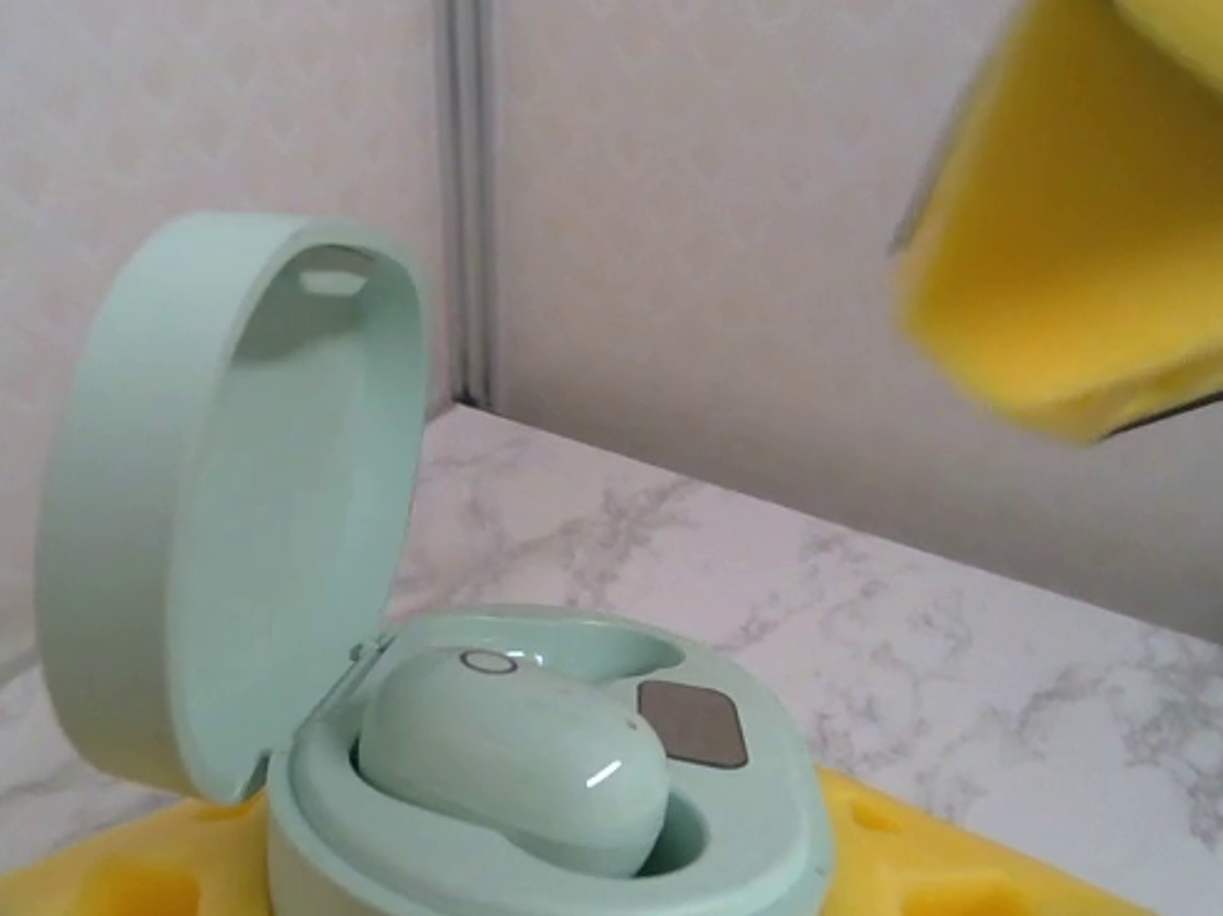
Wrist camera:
What size is the smooth mint earbud located at [484, 738] along its longest edge? Round it. -> ~0.02 m
I'm wondering how far the smooth mint earbud located at [484, 738] is from the charging case located at [236, 454]. Round it. -> ~0.03 m
